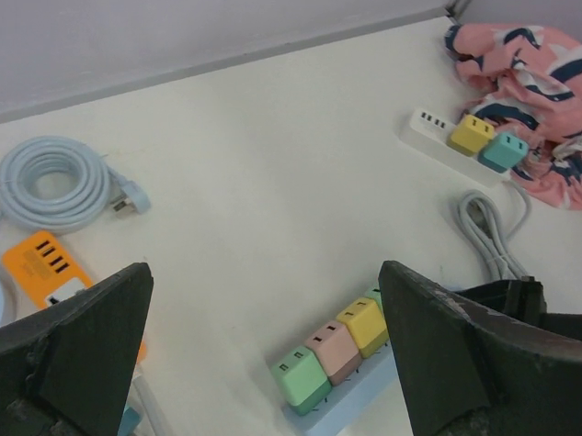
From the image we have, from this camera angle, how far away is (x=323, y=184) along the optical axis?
520 mm

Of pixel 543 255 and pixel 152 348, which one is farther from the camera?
pixel 543 255

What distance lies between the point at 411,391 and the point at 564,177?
2.021ft

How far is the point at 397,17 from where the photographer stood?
29.07 inches

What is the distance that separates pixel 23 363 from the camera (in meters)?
0.07

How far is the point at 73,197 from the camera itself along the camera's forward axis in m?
0.39

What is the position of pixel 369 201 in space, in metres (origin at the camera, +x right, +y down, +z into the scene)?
(0.101, -0.022, 0.526)

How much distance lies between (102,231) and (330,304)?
0.26 metres

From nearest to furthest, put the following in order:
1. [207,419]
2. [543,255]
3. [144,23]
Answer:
[207,419], [144,23], [543,255]

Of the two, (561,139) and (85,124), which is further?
(561,139)

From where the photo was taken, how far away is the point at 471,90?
68.1cm

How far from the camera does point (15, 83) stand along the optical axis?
43.3cm

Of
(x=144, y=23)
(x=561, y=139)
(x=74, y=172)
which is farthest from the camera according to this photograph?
(x=561, y=139)

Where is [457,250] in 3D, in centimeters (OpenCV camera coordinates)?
(21.5, 4.2, 52.6)

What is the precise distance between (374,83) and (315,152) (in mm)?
183

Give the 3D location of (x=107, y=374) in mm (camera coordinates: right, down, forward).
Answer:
(-50, 42, 105)

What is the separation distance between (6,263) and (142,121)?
0.23 metres

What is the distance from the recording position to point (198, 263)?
430 millimetres

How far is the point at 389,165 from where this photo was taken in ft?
1.84

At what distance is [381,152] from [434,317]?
0.49 metres

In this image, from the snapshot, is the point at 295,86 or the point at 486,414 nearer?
the point at 486,414

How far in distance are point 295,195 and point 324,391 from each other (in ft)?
0.76

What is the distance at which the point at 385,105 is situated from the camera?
2.020 feet
